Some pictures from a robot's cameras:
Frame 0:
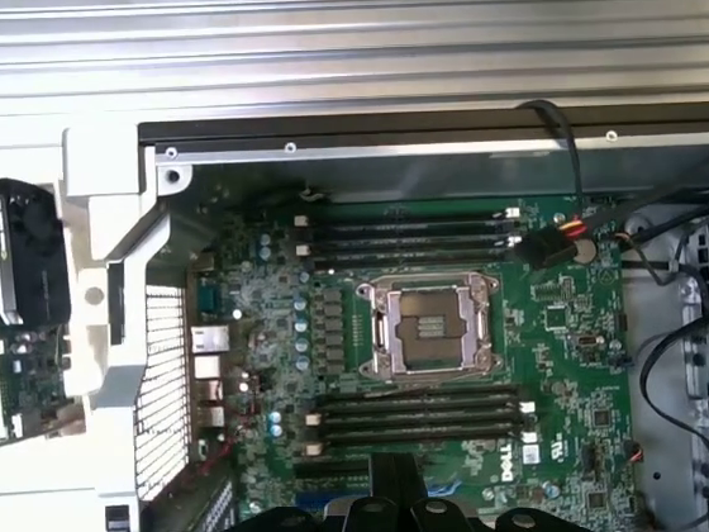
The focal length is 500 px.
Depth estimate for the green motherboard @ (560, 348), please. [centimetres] 35.7
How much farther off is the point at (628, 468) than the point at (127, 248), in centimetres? 13.1
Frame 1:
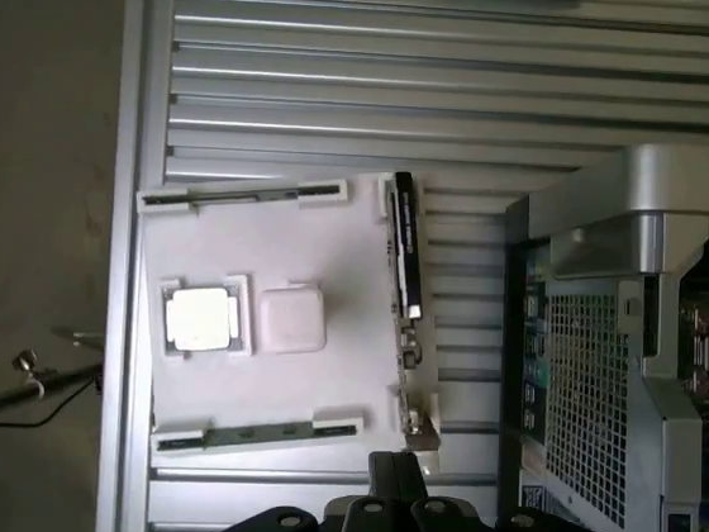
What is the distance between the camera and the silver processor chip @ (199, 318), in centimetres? 34.8
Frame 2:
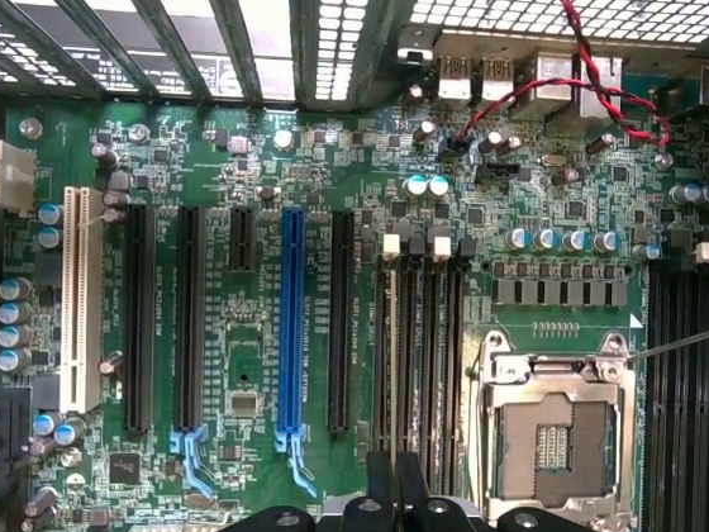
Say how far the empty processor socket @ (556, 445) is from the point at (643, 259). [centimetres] 9.2
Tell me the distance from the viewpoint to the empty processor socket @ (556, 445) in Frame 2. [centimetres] 21.7
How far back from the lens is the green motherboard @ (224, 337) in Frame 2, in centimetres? 20.7
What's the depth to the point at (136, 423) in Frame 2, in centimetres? 19.4
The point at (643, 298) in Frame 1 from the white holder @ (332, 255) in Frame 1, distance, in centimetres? 20.6
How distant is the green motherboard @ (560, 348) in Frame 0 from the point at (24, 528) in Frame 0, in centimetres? 41.3
